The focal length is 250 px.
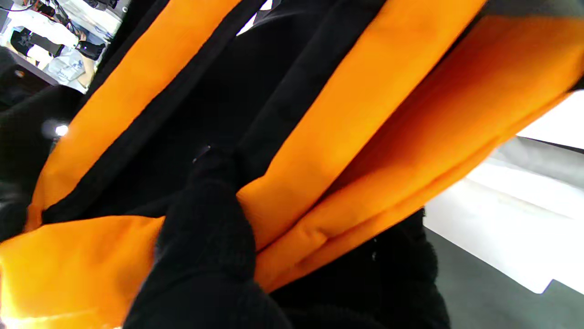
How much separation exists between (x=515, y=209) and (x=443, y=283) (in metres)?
0.201

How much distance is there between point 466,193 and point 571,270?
19.9 cm

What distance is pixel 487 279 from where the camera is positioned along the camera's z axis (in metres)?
0.470

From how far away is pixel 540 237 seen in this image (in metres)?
0.447

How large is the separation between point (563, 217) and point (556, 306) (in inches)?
6.09

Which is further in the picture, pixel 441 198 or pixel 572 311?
pixel 441 198

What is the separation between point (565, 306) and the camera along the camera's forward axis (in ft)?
1.326

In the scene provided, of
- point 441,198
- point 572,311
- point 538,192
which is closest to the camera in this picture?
point 572,311

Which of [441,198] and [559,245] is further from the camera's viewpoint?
[441,198]

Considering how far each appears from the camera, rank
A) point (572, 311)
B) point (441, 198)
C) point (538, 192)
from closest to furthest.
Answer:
1. point (572, 311)
2. point (538, 192)
3. point (441, 198)

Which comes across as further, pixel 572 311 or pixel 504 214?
pixel 504 214

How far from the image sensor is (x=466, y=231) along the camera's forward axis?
0.514m

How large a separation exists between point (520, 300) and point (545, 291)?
0.138 feet

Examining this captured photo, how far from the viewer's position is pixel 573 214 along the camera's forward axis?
42.6cm

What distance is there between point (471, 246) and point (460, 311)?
0.416 ft

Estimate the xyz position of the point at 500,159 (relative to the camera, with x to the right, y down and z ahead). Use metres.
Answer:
(0.447, -0.032, 0.515)

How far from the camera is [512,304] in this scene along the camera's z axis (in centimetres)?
43.9

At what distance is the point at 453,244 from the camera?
0.519 m

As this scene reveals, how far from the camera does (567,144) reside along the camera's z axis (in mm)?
302

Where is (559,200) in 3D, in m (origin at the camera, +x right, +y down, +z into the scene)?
(0.495, 0.047, 0.442)

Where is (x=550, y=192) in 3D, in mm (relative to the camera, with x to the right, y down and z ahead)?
(489, 33, 453)

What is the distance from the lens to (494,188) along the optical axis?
0.508m

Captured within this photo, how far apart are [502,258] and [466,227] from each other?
7.7cm
